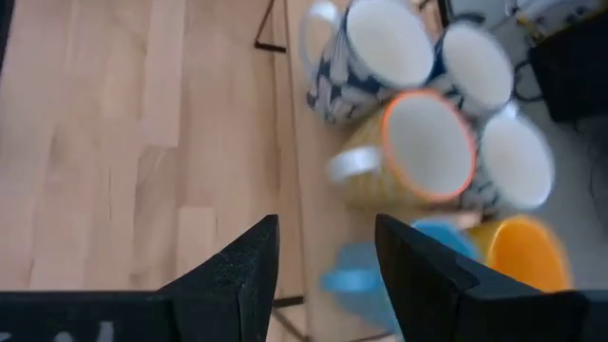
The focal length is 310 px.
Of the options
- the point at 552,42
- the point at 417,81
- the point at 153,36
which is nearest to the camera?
the point at 417,81

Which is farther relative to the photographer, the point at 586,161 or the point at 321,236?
the point at 586,161

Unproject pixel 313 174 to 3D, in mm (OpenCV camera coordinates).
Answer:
(13, -1, 308)

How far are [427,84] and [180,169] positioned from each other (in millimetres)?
310

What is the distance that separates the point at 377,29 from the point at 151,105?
1.018 ft

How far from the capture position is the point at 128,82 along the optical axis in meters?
0.41

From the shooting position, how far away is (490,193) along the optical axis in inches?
9.91

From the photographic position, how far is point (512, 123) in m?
0.27

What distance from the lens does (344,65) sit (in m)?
0.24

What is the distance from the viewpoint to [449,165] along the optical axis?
0.24 m

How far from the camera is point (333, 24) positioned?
0.24 meters

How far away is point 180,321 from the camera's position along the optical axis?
0.121 ft

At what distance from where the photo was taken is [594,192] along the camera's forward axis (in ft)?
2.54

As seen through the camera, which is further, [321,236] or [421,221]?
[321,236]

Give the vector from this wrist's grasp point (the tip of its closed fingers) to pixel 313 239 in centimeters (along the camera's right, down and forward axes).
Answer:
(0.1, 4.2, 18.2)

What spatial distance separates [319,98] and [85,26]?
13.85 inches

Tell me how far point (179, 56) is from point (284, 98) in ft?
0.54

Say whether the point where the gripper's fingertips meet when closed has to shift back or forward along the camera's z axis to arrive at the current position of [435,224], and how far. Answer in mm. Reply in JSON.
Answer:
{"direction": "forward", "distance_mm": 107}

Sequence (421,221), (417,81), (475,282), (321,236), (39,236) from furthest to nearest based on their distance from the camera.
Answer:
(39,236) > (321,236) > (417,81) > (421,221) > (475,282)

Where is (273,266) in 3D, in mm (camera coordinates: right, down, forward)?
(-8, 27, 90)

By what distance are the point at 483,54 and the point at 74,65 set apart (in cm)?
47.4

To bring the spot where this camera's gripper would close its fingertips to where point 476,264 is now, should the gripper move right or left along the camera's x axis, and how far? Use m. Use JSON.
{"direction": "right", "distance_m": 0.029}

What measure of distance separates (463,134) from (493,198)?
0.06 meters

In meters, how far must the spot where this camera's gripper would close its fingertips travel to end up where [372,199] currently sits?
0.16

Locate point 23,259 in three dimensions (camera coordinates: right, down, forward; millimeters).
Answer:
(-297, 90, 326)

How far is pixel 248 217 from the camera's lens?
0.42m
